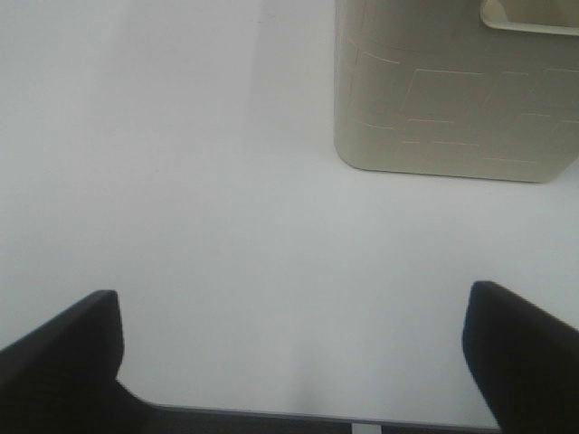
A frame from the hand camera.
1. where's the beige basket near (452,100) from the tool tip, lateral vertical and depth
Use a full sentence.
Using the gripper's own axes, the move from the fingertips to the beige basket near (452,100) is 12.4 centimeters to the right, 2.2 centimeters up and 23.3 centimeters forward.
